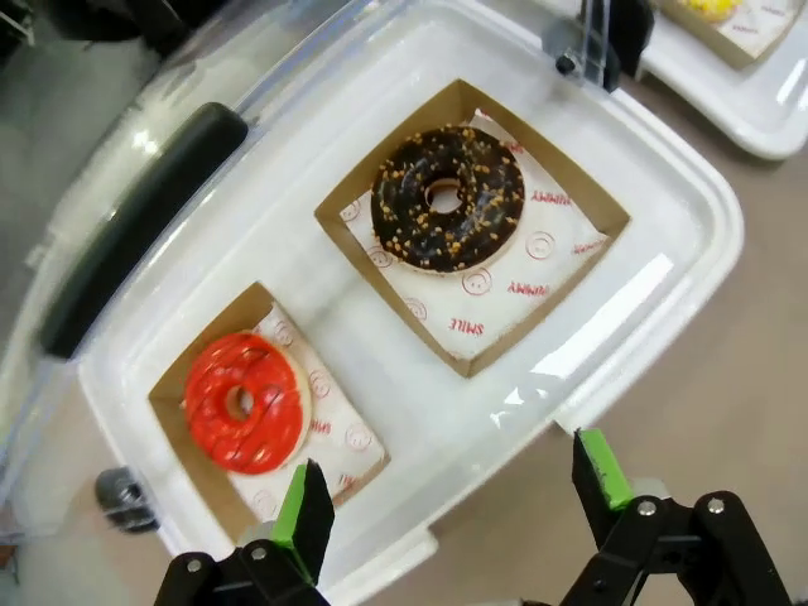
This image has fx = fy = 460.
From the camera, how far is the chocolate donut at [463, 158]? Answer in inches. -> about 10.1 in
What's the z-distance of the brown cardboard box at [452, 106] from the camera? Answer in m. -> about 0.277 m
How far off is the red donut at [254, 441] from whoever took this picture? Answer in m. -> about 0.270 m
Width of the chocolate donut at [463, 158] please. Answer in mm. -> about 91 mm
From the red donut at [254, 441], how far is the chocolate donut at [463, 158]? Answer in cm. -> about 21.4 cm
